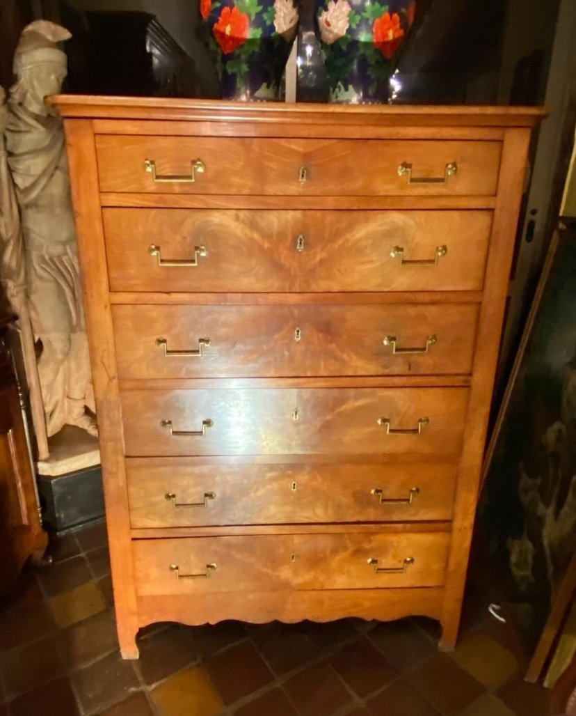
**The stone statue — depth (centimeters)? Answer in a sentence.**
From the lens, the stone statue is about 270 cm away.

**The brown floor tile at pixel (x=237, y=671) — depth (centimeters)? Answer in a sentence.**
From the lens, the brown floor tile at pixel (x=237, y=671) is about 256 cm away.

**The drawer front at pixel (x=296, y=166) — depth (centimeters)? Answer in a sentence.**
From the lens, the drawer front at pixel (x=296, y=166) is about 212 cm away.

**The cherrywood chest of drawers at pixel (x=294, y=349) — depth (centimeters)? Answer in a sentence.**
From the lens, the cherrywood chest of drawers at pixel (x=294, y=349) is about 226 cm away.

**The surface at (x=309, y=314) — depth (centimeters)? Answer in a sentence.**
From the lens, the surface at (x=309, y=314) is about 223 cm away.

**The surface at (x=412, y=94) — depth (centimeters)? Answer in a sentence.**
From the lens, the surface at (x=412, y=94) is about 265 cm away.

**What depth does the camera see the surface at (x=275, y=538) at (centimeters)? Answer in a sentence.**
The photo places the surface at (x=275, y=538) at a depth of 244 cm.

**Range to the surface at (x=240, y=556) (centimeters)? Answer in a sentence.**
The camera sees the surface at (x=240, y=556) at a depth of 245 cm.

